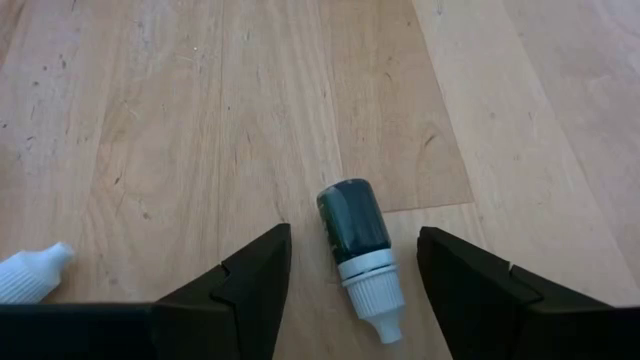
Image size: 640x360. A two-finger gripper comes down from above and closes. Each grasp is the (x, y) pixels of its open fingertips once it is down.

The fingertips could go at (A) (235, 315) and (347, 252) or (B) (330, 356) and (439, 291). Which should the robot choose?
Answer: B

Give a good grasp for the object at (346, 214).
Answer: [[300, 279], [418, 242]]

